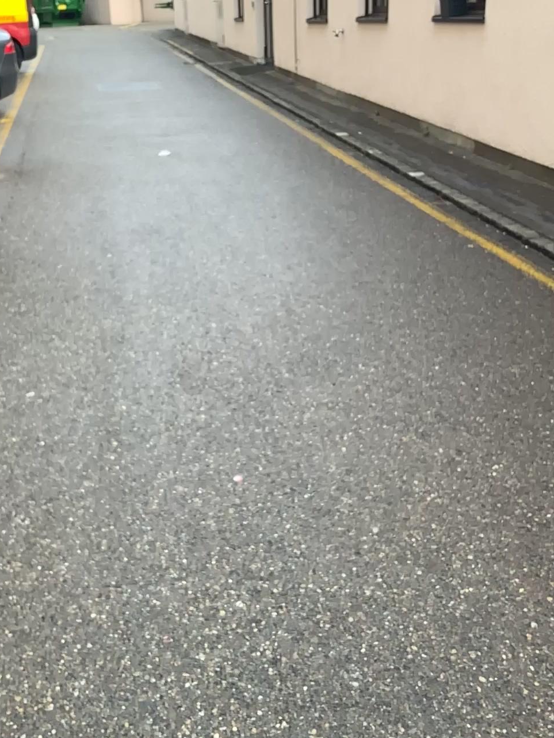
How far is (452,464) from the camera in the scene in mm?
3180

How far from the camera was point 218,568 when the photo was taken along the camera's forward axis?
2595mm

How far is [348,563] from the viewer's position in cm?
263

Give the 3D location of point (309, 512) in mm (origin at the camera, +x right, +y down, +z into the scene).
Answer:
(99, 438, 2875)

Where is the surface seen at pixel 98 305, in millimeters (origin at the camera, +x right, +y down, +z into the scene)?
(-906, -323, 4647)

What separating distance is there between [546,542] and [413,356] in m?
1.45

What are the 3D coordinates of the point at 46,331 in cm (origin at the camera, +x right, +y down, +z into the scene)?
(-109, -18, 431)

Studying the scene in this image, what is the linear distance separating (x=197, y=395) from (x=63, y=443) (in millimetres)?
607

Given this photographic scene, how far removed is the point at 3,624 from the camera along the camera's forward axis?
234 centimetres

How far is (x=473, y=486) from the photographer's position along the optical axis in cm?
305

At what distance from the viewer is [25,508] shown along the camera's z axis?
2.86 metres

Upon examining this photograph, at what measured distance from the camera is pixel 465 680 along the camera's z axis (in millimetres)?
2203

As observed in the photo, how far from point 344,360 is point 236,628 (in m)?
1.83

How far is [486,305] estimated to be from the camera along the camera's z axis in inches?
187

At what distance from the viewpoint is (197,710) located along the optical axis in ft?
6.87
